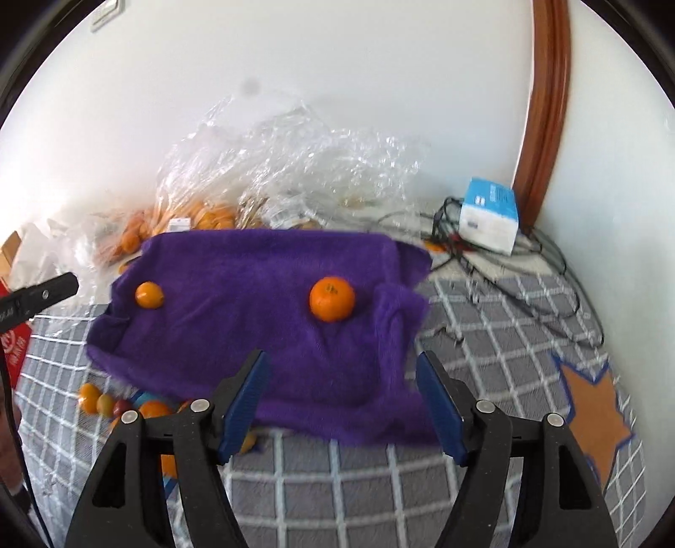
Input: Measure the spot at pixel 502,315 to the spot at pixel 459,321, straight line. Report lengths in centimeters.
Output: ~6.1 centimeters
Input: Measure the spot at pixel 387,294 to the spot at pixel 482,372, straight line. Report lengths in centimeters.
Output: ~11.4 centimeters
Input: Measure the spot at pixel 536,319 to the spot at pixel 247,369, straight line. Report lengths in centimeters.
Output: ~30.6 centimeters
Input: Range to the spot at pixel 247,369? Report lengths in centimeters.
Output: ~8.7 centimeters
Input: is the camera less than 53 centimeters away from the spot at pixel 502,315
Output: yes
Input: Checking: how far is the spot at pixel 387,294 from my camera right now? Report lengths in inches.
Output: ~8.9 inches
